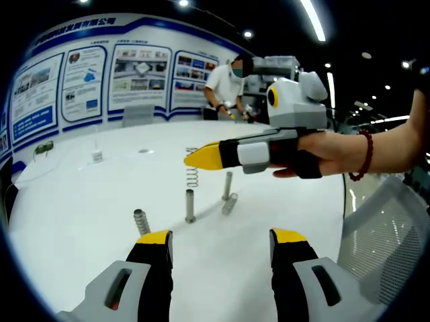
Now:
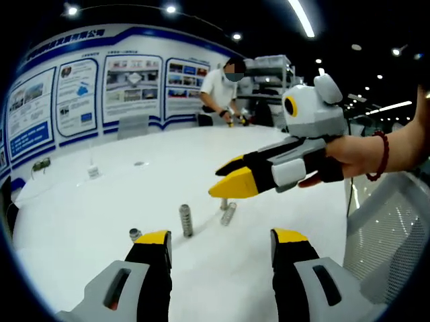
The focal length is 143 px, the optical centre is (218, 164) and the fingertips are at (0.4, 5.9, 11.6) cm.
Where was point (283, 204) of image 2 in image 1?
[284, 202]
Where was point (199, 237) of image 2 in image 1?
[201, 223]
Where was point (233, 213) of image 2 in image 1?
[234, 204]
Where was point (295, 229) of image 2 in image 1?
[294, 228]
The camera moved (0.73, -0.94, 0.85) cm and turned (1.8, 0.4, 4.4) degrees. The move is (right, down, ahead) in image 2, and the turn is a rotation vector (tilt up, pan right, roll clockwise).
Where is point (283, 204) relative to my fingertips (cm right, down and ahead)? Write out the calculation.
In image 1: (284, 202)
Lens distortion: small
With the camera's turn undone = (284, 202) rotated by (-1.8, -0.4, -4.4) degrees = (286, 202)
Parallax in x = 286 - 283 = 3 px, too small to triangulate
Estimated depth ≈ 27.3 cm
Right of the camera ≈ 13.9 cm
Down from the camera ≈ 8.6 cm
Offset = (right, down, depth) - fingertips = (13.9, 8.6, 27.3) - (0.4, 5.9, 11.6) = (13.5, 2.7, 15.7) cm
Between the fingers? no
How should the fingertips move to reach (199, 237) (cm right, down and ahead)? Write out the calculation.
In image 1: (201, 223)
Lens distortion: small
With the camera's turn undone = (201, 223) rotated by (-1.8, -0.4, -4.4) degrees = (205, 230)
Parallax in y = 230 - 237 = -7 px, too small to triangulate
Estimated depth ≈ 19.8 cm
Right of the camera ≈ -2.9 cm
Down from the camera ≈ 11.2 cm
Offset = (right, down, depth) - fingertips = (-2.9, 11.2, 19.8) - (0.4, 5.9, 11.6) = (-3.3, 5.3, 8.2) cm
Between the fingers? no
